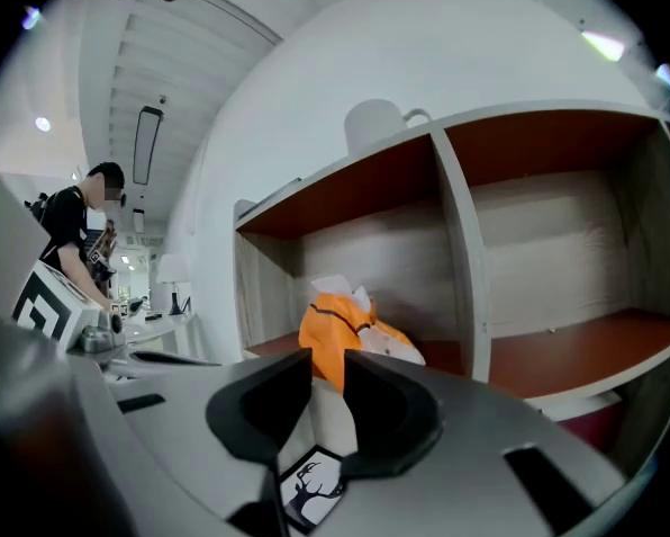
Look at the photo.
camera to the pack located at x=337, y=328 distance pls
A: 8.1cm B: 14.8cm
B

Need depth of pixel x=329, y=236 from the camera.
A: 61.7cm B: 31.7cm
B

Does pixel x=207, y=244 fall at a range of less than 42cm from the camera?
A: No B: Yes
A

